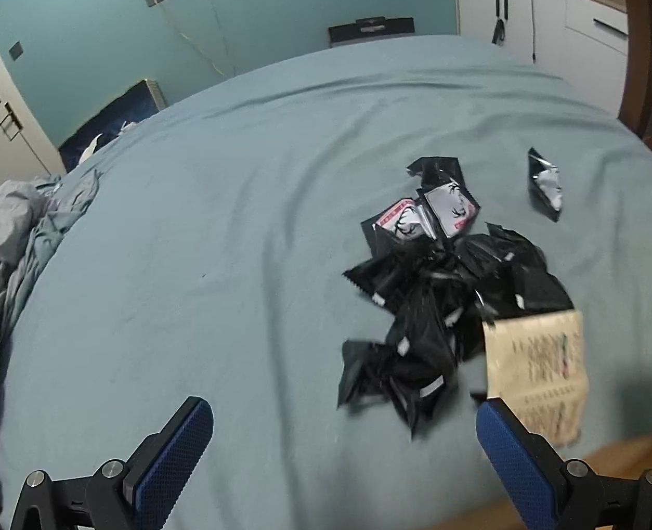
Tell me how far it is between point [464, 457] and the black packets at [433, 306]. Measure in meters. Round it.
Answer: 0.10 m.
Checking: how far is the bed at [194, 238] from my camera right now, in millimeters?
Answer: 339 mm.
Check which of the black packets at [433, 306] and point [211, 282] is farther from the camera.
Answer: Point [211, 282].
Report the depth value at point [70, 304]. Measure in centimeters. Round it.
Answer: 34 cm.
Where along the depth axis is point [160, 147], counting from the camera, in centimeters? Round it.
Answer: 55 cm.
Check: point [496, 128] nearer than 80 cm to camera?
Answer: Yes.
